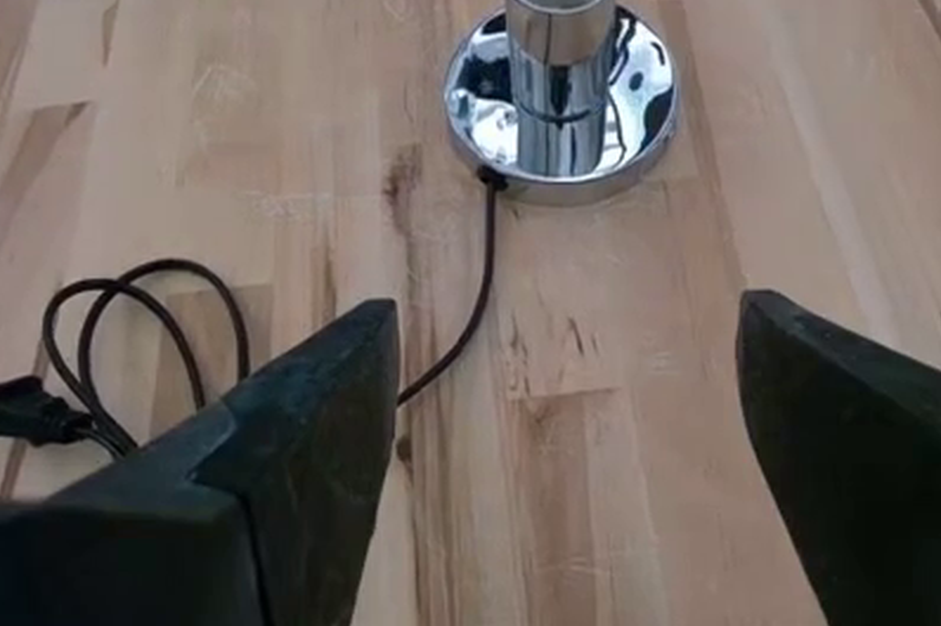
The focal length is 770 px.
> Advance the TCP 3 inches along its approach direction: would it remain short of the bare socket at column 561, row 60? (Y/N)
Y
